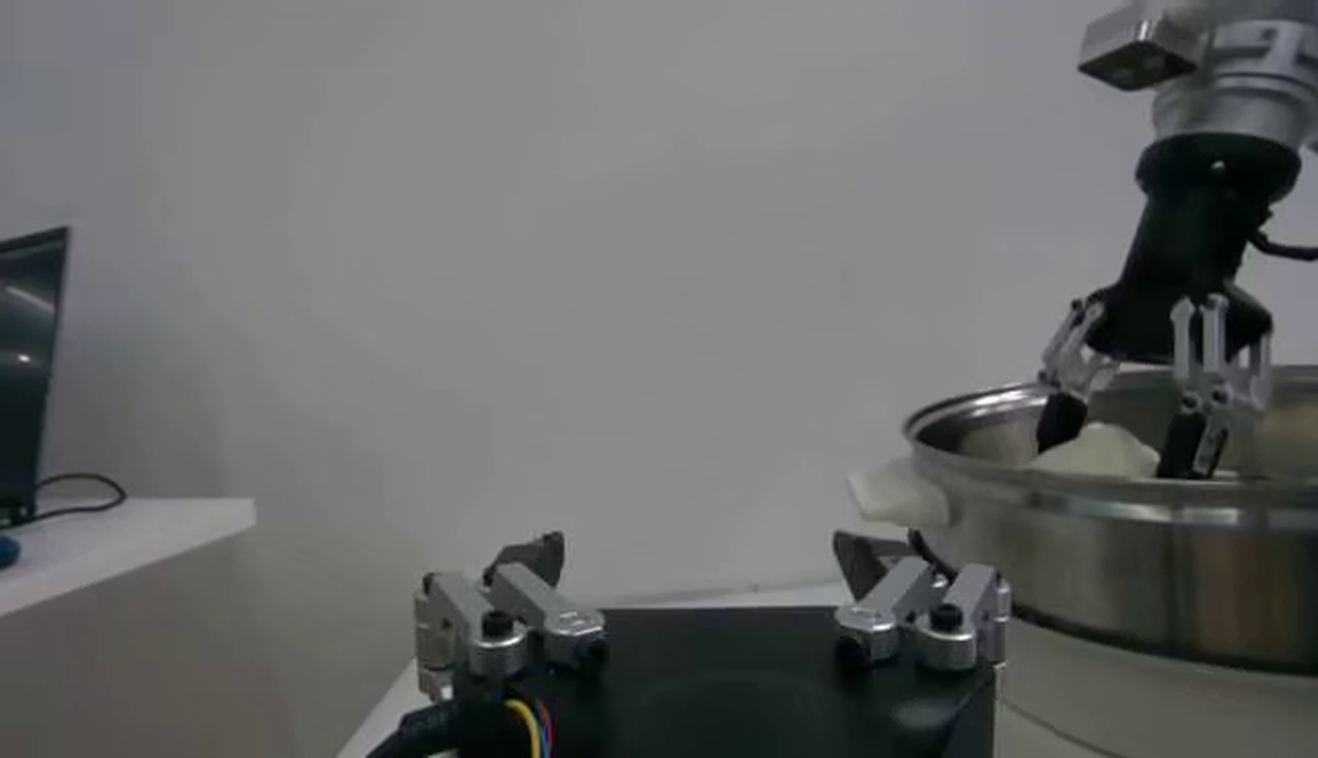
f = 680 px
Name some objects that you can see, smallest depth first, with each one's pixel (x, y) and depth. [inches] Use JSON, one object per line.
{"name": "stainless steel steamer pot", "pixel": [1222, 571], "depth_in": 9.8}
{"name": "white electric cooker base", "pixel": [1096, 699], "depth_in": 11.5}
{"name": "black monitor", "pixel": [31, 268], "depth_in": 24.3}

